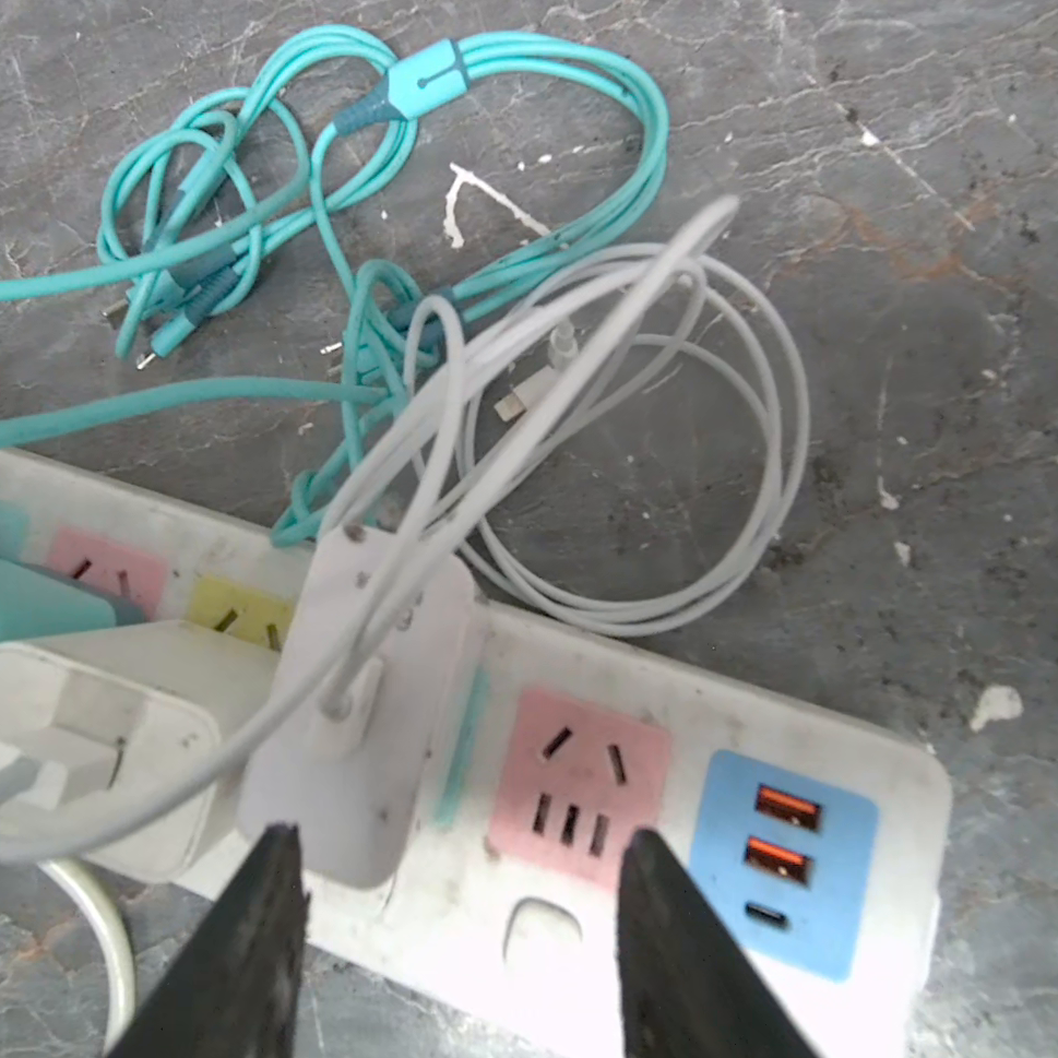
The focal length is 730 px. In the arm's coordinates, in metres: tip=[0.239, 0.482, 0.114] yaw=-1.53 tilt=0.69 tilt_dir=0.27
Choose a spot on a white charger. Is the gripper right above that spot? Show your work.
White charger: at (356, 693)
Spot straight below the gripper: (517, 748)
Offset right in the picture ≈ -0.021 m
Offset up in the picture ≈ 0.017 m
Picture right, in the arm's axes = (cos(yaw), sin(yaw)) = (cos(-1.53), sin(-1.53)) = (0.041, -0.999)
Picture up, in the arm's axes = (-sin(yaw), cos(yaw)) = (0.999, 0.041)
Move = offset right * picture right + offset up * picture up = -0.021 * (0.041, -0.999) + 0.017 * (0.999, 0.041) = (0.016, 0.022) m
Target = tip + move = (0.239, 0.482) + (0.016, 0.022) = (0.255, 0.504) m
Length of the move = sqrt(0.016^2 + 0.022^2) = 0.027 m
Lined up (within 0.02 m)? 0.027 >= 0.02, so no
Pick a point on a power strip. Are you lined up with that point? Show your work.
Power strip: at (798, 715)
Spot straight below the gripper: (517, 748)
Offset right in the picture ≈ 0.060 m
Offset up in the picture ≈ 0.008 m
Picture right, in the arm's axes = (cos(yaw), sin(yaw)) = (cos(-1.53), sin(-1.53)) = (0.041, -0.999)
Picture up, in the arm's axes = (-sin(yaw), cos(yaw)) = (0.999, 0.041)
Move = offset right * picture right + offset up * picture up = 0.060 * (0.041, -0.999) + 0.008 * (0.999, 0.041) = (0.010, -0.060) m
Target = tip + move = (0.239, 0.482) + (0.010, -0.060) = (0.249, 0.422) m
Length of the move = sqrt(0.010^2 + (-0.060)^2) = 0.061 m
Lined up (within 0.02 m)? 0.061 >= 0.02, so no
